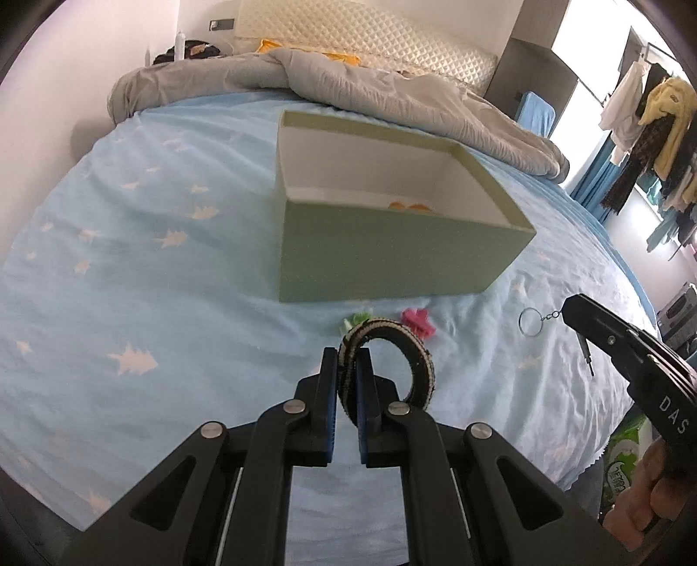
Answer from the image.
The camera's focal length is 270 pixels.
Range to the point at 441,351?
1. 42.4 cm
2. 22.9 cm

2.

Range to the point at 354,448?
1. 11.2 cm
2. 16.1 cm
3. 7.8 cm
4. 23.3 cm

2.

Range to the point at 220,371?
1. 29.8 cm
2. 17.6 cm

2.

